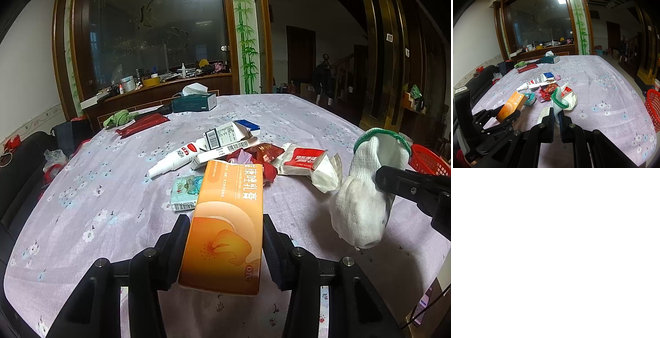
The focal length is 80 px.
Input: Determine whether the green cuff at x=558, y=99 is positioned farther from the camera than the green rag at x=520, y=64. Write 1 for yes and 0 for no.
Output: 0
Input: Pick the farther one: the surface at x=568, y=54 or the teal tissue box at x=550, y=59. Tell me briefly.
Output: Looks like the surface at x=568, y=54.
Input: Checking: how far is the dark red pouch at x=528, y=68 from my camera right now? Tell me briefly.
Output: Somewhere near 23.4 inches.
